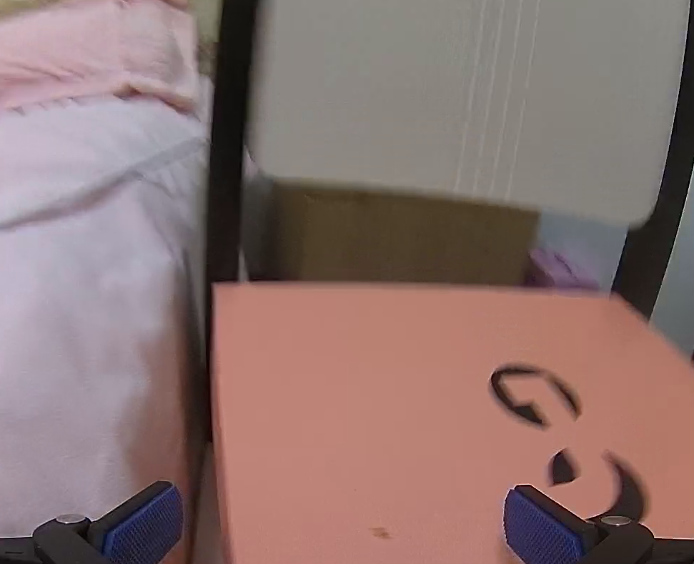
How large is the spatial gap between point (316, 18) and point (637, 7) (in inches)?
8.60

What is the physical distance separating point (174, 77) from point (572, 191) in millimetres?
499

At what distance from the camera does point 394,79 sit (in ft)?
0.983

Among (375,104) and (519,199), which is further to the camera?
(519,199)

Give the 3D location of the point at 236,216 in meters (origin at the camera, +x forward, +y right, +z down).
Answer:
(0.308, -0.064, -0.039)

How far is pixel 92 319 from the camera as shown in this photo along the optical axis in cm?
20.6

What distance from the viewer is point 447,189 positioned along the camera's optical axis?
1.084 ft

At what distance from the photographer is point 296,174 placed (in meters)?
0.313

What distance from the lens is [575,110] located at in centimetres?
32.0

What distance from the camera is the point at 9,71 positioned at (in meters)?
0.532

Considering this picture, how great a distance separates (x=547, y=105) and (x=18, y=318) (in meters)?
0.315

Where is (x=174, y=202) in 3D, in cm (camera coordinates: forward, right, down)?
(33.3, -11.1, -5.3)

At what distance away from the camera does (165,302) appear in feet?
0.864

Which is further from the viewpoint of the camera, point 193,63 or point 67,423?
point 193,63

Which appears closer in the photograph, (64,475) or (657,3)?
(64,475)

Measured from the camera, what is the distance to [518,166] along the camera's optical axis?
331 millimetres

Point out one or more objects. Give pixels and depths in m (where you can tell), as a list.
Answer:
- cardboard box [405, 232]: 0.826 m
- salmon-pink box [419, 418]

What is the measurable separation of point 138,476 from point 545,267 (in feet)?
3.552
